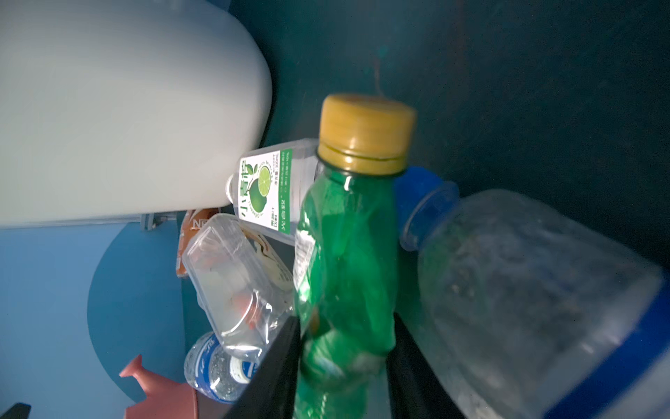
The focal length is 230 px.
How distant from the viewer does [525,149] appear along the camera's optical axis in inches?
3.69

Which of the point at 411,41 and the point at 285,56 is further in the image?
the point at 285,56

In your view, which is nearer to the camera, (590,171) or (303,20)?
(590,171)

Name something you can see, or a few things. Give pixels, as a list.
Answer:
- blue-capped bottle (525, 290)

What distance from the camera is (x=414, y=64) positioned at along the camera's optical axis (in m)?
0.131

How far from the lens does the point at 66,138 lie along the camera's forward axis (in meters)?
0.168

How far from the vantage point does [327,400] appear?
8.3 cm

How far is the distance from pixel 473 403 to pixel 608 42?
141 mm

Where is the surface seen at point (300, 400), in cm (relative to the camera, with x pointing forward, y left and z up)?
(8.2, 1.3, -6.8)

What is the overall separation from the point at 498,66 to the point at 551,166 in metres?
0.045

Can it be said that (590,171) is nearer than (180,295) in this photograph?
Yes

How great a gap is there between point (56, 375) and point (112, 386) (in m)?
0.109

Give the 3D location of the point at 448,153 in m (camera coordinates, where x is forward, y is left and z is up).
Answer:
(0.117, -0.055, 0.019)

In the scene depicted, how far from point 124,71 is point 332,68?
14.9 cm

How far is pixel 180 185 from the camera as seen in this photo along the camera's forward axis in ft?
0.803

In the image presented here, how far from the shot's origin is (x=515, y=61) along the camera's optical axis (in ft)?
0.317

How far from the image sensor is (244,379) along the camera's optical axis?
0.197 m

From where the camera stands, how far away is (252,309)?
7.14 inches
